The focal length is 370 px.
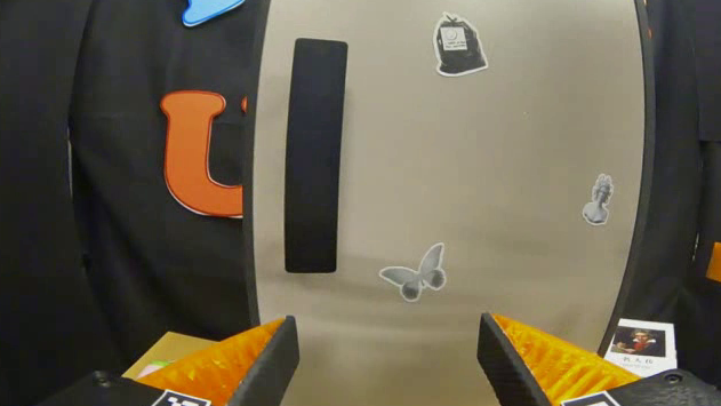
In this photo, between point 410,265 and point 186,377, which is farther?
point 410,265

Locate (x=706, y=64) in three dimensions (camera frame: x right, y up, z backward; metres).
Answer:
(1.287, 0.544, -0.801)

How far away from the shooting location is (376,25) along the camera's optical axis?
0.620 feet

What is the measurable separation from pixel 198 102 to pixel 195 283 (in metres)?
0.438

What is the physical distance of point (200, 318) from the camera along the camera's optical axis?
0.768m

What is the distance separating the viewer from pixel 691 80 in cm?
86.5

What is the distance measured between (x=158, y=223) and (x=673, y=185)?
146.6cm

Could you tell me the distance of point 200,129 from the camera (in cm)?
67.7

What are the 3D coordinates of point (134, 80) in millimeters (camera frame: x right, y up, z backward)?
(-497, 275, -636)

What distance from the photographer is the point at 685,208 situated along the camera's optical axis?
864 mm

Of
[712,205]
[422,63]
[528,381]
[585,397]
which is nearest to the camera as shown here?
[585,397]

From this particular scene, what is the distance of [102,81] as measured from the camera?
2.054 ft

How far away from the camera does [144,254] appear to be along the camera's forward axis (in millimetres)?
722

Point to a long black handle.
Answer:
(315, 156)

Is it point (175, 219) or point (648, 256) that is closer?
point (175, 219)

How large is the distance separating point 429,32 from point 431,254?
0.509 feet

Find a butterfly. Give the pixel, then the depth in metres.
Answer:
(415, 275), 0.225 metres

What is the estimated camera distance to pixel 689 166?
86.6cm

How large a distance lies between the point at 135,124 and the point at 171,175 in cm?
15.2
